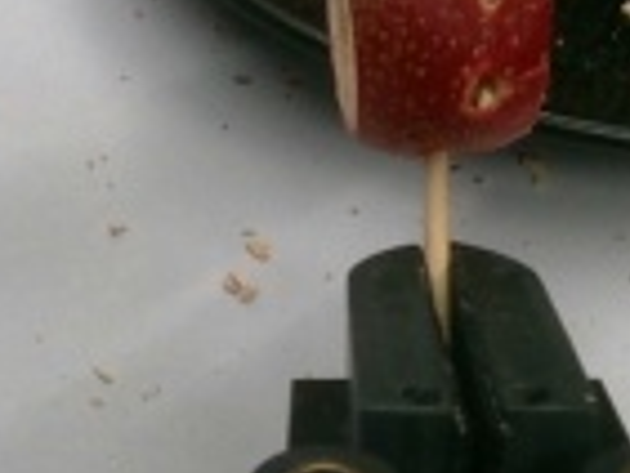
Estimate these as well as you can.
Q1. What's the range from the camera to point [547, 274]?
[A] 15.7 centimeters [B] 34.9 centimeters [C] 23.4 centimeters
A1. [A]

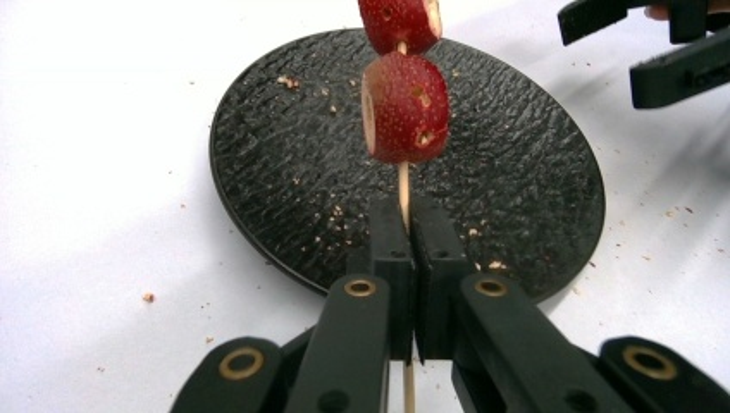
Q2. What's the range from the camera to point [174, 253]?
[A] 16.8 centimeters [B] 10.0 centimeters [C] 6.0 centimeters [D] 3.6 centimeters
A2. [A]

